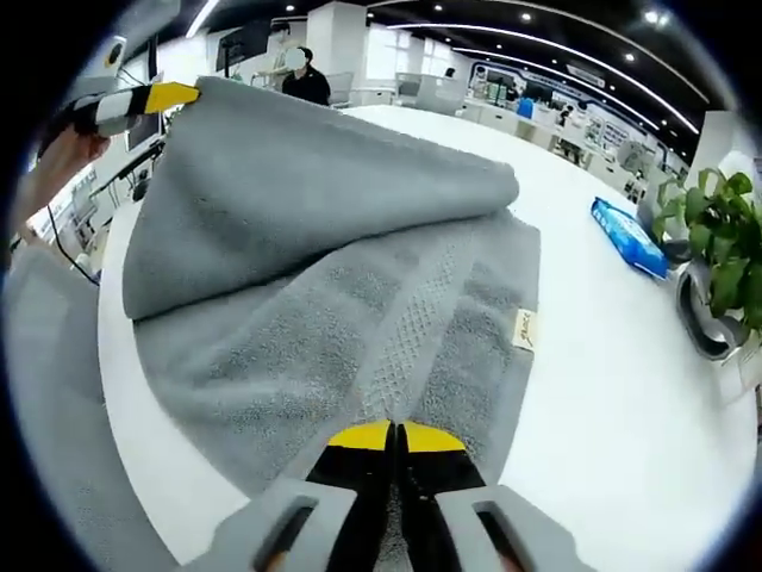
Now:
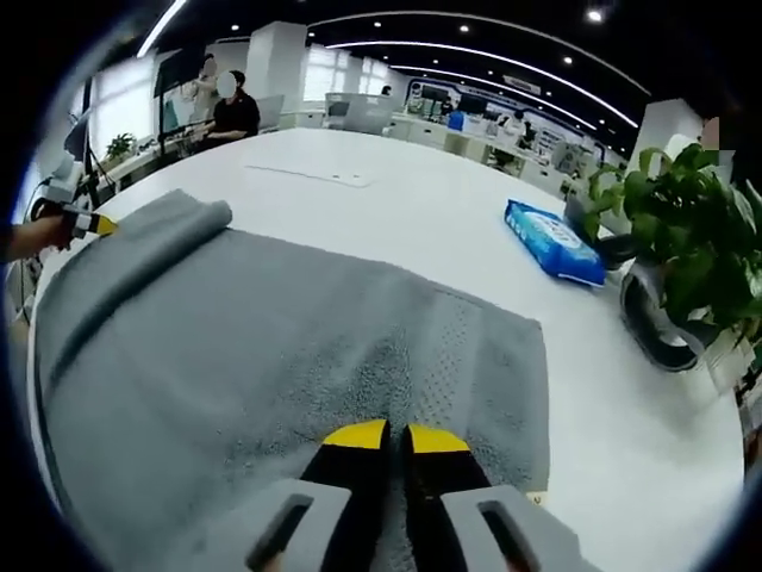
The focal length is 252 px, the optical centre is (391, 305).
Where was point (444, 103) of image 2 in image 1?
[509, 88]
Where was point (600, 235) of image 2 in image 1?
[664, 237]
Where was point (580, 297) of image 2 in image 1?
[648, 285]
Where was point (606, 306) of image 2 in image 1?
[666, 297]
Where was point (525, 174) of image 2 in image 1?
[592, 168]
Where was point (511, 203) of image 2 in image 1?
[597, 199]
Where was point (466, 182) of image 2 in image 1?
[554, 175]
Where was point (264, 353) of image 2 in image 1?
[470, 282]
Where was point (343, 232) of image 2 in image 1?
hidden
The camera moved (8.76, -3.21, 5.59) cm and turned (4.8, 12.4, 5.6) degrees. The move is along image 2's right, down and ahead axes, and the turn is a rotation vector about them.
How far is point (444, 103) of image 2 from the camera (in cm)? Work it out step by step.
In image 1: (509, 88)
Lens distortion: too large to triangulate
Estimated depth: about 401.8 cm
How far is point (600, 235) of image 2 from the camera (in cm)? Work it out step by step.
In image 1: (664, 237)
Lens distortion: too large to triangulate
Estimated depth: about 29.0 cm
